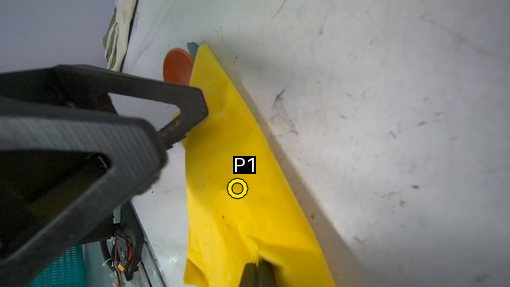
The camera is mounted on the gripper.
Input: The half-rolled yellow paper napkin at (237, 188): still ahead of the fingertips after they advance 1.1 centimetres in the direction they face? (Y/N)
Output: Y
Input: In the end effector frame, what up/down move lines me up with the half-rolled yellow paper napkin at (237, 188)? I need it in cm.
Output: 3.1 up
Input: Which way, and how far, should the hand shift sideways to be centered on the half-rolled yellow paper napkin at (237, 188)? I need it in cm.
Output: 0.8 left
